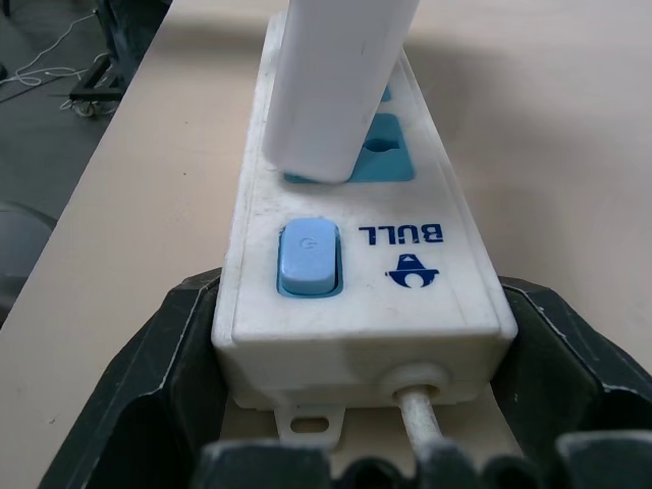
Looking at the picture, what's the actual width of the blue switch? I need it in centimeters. 1.1 cm
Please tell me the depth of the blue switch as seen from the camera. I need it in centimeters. 7.8 cm
